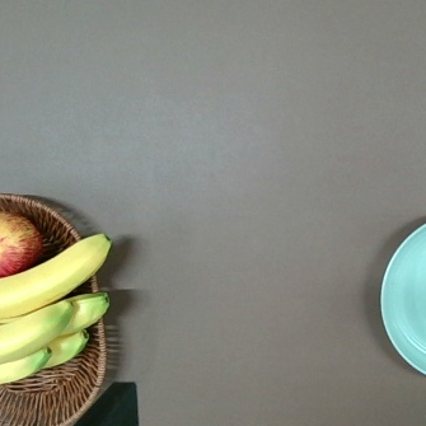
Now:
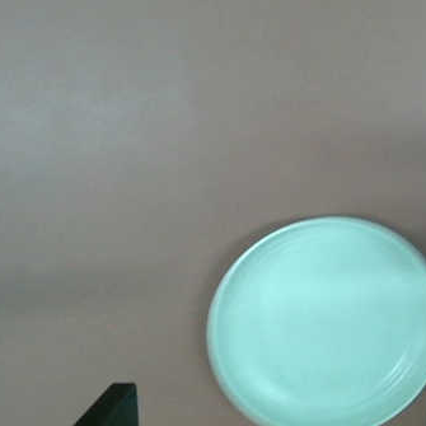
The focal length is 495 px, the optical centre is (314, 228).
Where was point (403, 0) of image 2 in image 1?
out of view
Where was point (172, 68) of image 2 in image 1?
[364, 103]
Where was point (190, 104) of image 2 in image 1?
[374, 129]
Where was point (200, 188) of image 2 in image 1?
[375, 189]
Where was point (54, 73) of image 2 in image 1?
[284, 103]
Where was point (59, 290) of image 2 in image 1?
[266, 257]
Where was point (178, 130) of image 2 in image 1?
[364, 146]
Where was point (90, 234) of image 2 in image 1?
[294, 217]
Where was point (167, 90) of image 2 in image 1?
[359, 119]
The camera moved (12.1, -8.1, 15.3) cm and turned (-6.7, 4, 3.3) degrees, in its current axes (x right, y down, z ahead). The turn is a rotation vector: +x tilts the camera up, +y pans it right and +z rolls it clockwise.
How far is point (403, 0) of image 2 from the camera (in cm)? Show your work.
In image 1: out of view, so can't triangulate
Depth ~ 39.3 cm
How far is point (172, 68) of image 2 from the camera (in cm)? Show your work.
In image 1: (364, 103)
Lens distortion: small
Without the rotation = (364, 103) rotated by (6.7, -4, -3.3) degrees = (321, 38)
Parallax in x = 321 - 172 = 149 px
Pixels from centre = 321 - 314 = 7 px
Depth = (focal length * move right - pixels from centre * move ahead) / parallax = (495 * 12.1 - 7 * 15.3) / 149 = (5989.5 - 107.1) / 149 = 5882.4 / 149 = 39.5 cm
